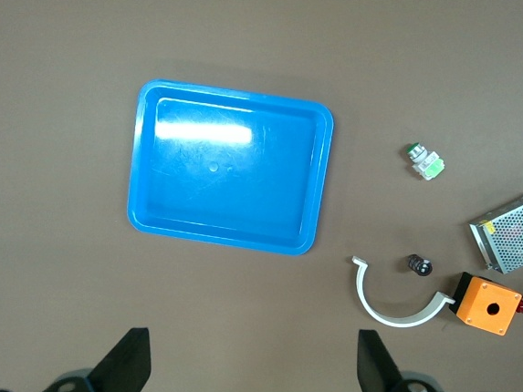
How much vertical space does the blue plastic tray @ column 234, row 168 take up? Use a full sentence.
The blue plastic tray @ column 234, row 168 stands 0.03 m high.
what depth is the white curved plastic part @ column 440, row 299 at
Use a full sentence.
From the viewpoint of this photo, the white curved plastic part @ column 440, row 299 is 0.64 m away.
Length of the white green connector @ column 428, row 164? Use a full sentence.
At full length, the white green connector @ column 428, row 164 measures close to 0.07 m.
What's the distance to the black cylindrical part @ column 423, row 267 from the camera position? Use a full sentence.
The black cylindrical part @ column 423, row 267 appears at a camera distance of 0.60 m.
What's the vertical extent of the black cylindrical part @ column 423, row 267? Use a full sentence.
As it sits, the black cylindrical part @ column 423, row 267 is 0.05 m tall.
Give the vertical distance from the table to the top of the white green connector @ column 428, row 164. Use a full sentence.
The top of the white green connector @ column 428, row 164 is 0.03 m above the table.
